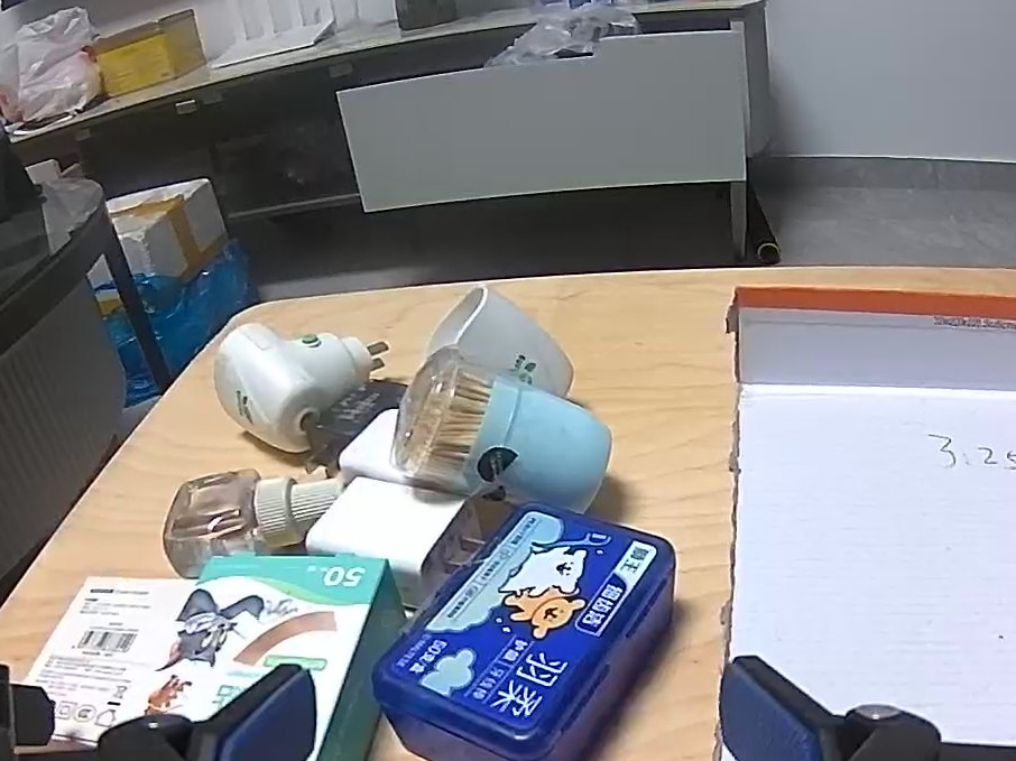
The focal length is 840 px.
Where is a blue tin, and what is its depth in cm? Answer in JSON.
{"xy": [515, 667], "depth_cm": 22.5}
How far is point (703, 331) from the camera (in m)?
0.422
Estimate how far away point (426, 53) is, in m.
1.211
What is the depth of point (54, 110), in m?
1.329
